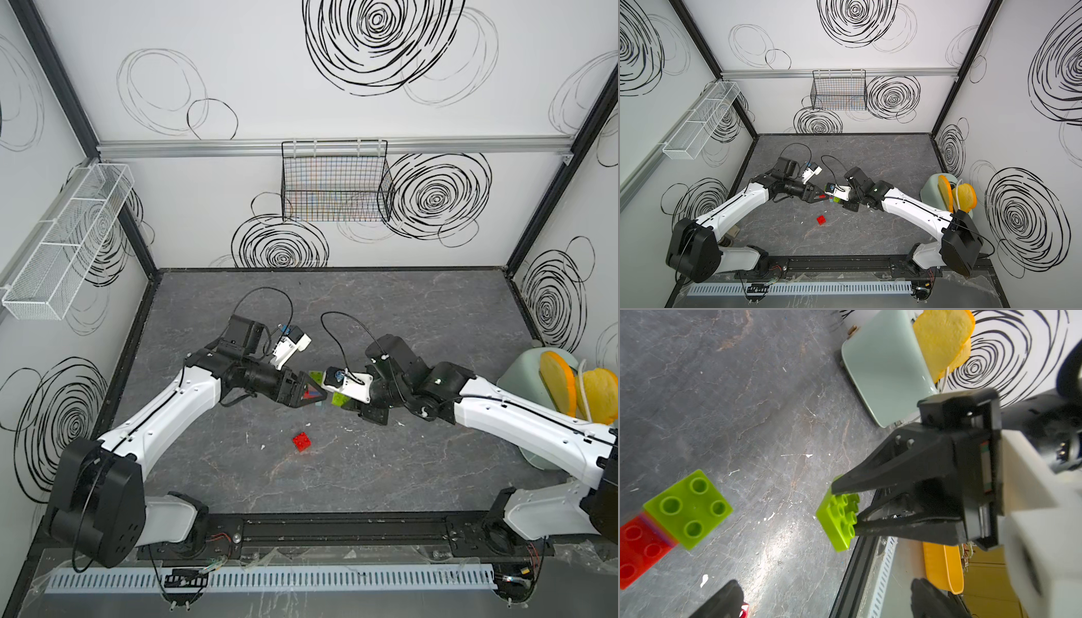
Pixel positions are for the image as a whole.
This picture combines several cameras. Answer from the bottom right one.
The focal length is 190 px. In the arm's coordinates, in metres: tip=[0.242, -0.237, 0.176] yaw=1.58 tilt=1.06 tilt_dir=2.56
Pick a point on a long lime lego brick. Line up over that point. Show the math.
Long lime lego brick: at (836, 526)
Going straight down, the gripper lands at: (719, 567)
Offset right in the image ≈ 0.021 m
Offset up in the image ≈ 0.030 m
Image right, in the arm's axes = (cos(yaw), sin(yaw)) = (cos(1.58), sin(1.58)) = (-0.009, 1.000)
Image up, in the arm's axes = (-sin(yaw), cos(yaw)) = (-1.000, -0.009)
Move = offset right · image right + offset up · image up = 0.021 · (-0.009, 1.000) + 0.030 · (-1.000, -0.009) = (-0.030, 0.021) m
Target = tip + move = (0.242, -0.237) + (-0.030, 0.021) = (0.212, -0.216) m
Length of the move = √((-0.030)² + 0.021²) = 0.037 m
Lined up before moving (within 0.02 m)? 0.037 ≥ 0.02, so no
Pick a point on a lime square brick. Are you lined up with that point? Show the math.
Lime square brick: at (689, 507)
Going straight down, the gripper lands at: (719, 567)
Offset right in the image ≈ -0.056 m
Offset up in the image ≈ 0.038 m
Image right, in the arm's axes = (cos(yaw), sin(yaw)) = (cos(1.58), sin(1.58)) = (-0.009, 1.000)
Image up, in the arm's axes = (-sin(yaw), cos(yaw)) = (-1.000, -0.009)
Move = offset right · image right + offset up · image up = -0.056 · (-0.009, 1.000) + 0.038 · (-1.000, -0.009) = (-0.037, -0.056) m
Target = tip + move = (0.242, -0.237) + (-0.037, -0.056) = (0.205, -0.293) m
Length of the move = √((-0.037)² + (-0.056)²) = 0.067 m
Lined up (within 0.02 m)? 0.067 ≥ 0.02, so no
